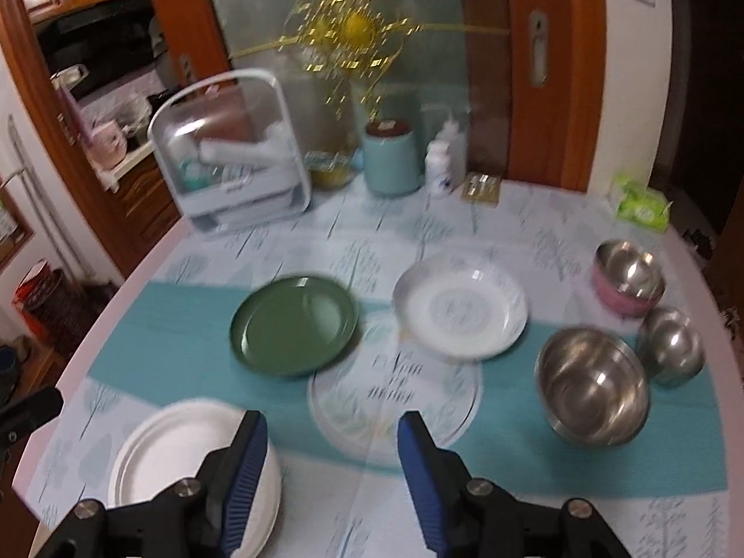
width across the green plate	0.176 m.
the small stainless bowl at 591,382 ↔ the green plate at 293,324 distance	0.397 m.
the small stainless bowl at 591,382 depth (from camera)	0.334 m.
